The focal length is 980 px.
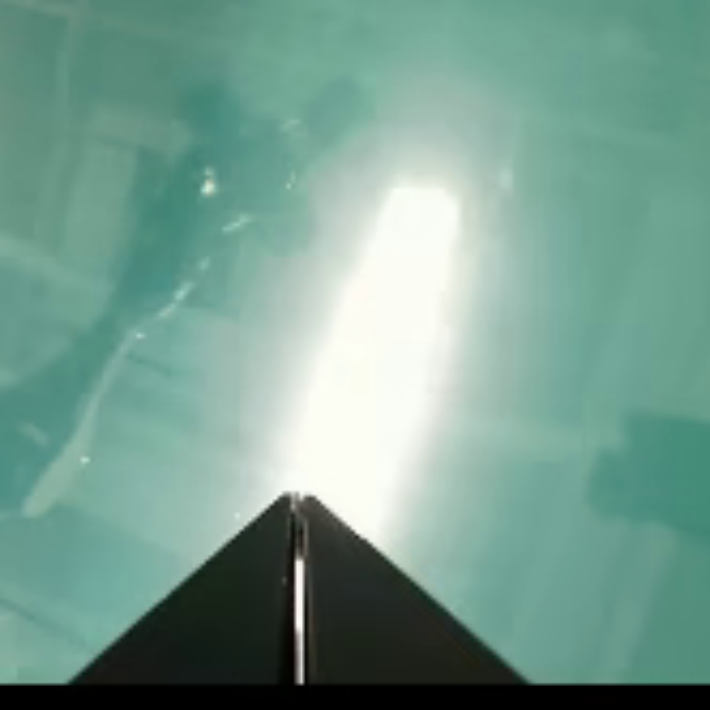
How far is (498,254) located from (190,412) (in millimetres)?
131

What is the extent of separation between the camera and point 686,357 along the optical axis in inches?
12.39

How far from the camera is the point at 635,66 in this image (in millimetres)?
323

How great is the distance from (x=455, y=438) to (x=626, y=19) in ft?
0.474

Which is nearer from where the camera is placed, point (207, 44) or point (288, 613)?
point (288, 613)

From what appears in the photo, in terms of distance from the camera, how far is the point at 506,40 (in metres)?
0.337

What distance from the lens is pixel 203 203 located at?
37.6cm

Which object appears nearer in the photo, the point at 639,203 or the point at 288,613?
the point at 288,613

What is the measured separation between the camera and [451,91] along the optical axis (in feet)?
1.126

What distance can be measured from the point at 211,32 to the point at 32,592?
0.790 feet

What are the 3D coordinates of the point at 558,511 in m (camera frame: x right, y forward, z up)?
(0.066, 0.328, -0.051)

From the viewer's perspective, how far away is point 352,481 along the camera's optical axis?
353mm

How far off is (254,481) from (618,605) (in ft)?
0.436

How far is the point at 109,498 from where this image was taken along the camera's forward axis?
0.390 m

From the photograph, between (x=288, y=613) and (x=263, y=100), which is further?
(x=263, y=100)

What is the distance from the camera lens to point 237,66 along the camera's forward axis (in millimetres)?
372

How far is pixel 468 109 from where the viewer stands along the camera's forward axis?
34.1 cm

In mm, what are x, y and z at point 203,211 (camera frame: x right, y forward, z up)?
(-59, 376, 55)

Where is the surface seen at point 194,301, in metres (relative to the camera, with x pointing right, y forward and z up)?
(-0.062, 0.377, 0.021)

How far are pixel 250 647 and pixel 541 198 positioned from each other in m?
0.248

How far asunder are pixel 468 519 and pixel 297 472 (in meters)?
0.065
